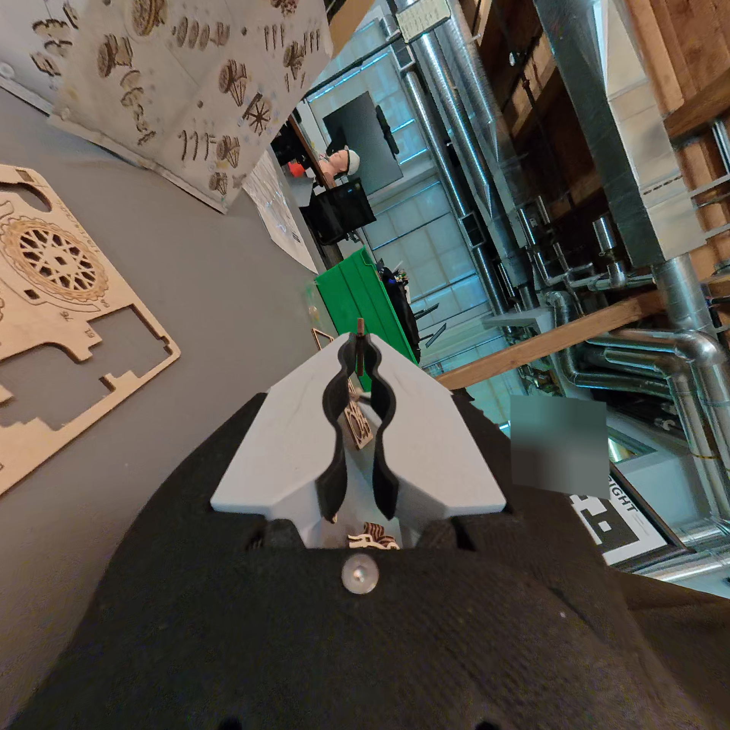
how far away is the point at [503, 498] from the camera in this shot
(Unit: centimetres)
Its depth is about 6.6 centimetres.
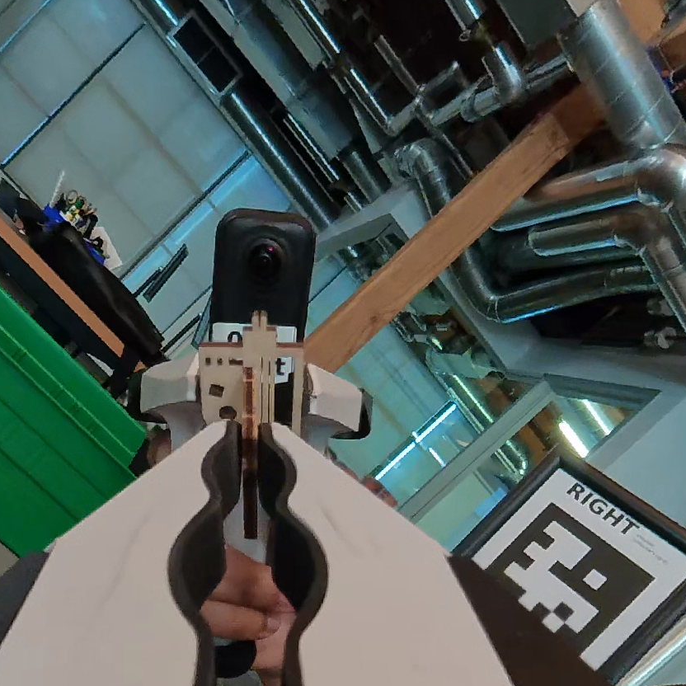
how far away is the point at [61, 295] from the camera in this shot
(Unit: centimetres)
Its depth is about 155.7 centimetres.
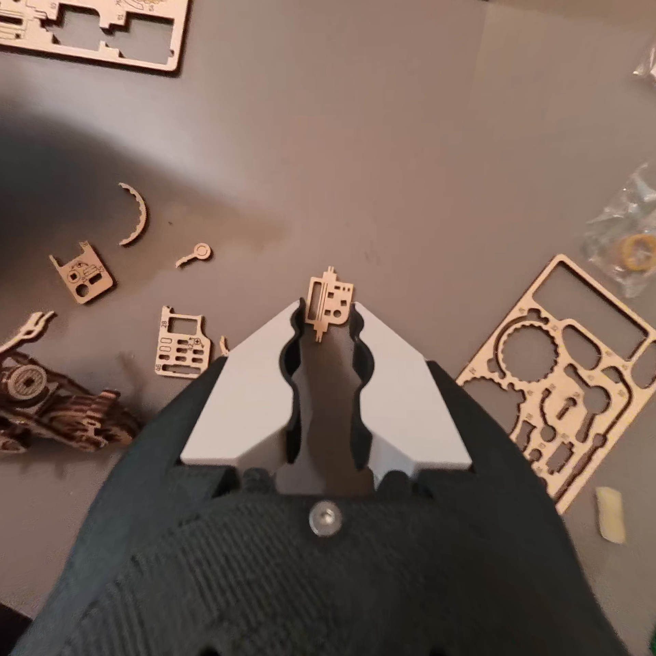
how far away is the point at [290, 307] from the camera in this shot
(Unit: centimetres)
Its depth is about 12.5 centimetres.
